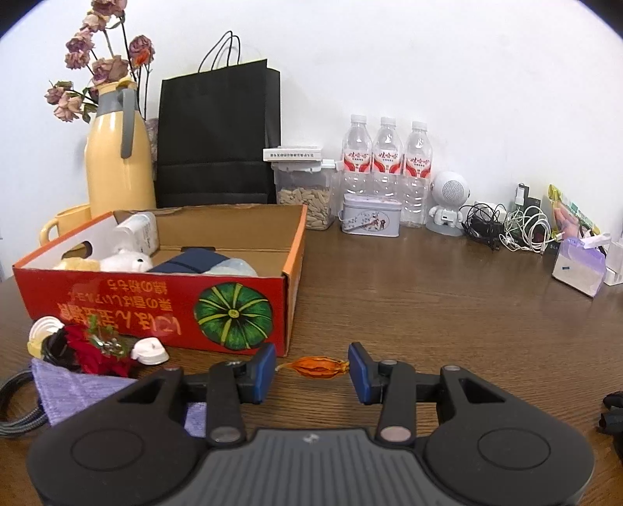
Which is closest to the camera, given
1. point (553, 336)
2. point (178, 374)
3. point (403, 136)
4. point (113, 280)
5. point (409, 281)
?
point (178, 374)

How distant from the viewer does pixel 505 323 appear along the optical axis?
0.262 m

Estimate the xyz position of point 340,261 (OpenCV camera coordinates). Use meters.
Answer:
(0.039, -0.027, 0.396)

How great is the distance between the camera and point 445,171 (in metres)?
0.530

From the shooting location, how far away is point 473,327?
258 millimetres

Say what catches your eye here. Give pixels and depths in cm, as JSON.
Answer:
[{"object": "red cardboard box", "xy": [156, 308], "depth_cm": 19.9}, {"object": "small orange wrapped sweet", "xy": [314, 367], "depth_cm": 18.4}, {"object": "black bag", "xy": [218, 136], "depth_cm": 48.6}]

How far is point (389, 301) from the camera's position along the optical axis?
30.4cm

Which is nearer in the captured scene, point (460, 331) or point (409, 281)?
point (460, 331)

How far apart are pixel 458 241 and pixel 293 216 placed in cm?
33.7

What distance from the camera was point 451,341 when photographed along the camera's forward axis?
23.9cm

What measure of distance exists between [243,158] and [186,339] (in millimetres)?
396

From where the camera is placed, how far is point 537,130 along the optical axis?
46.7 centimetres

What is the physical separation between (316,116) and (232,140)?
19.2cm

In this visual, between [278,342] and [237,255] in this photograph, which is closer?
[278,342]

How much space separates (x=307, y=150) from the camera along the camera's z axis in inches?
17.29

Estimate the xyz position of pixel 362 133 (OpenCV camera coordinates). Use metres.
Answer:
(0.102, -0.299, 0.528)

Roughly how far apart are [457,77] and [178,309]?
0.679 metres

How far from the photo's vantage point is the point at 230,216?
39.4 centimetres
